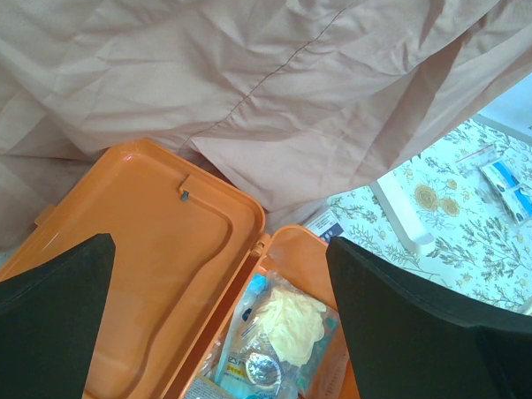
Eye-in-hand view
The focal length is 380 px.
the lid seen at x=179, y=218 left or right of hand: left
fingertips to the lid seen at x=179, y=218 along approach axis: 5 in
